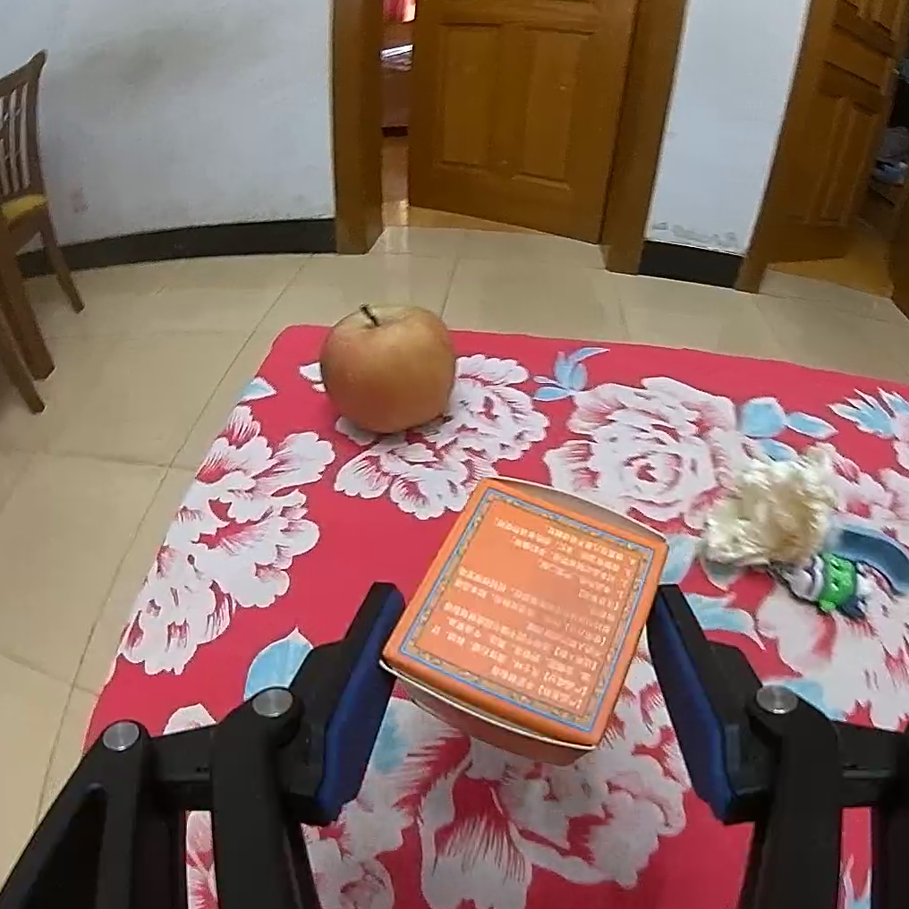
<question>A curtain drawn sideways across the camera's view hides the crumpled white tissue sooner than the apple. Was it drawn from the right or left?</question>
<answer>right</answer>
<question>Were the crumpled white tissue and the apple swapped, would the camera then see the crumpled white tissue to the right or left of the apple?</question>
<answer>left</answer>
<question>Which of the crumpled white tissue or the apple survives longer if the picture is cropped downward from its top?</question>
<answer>the crumpled white tissue</answer>
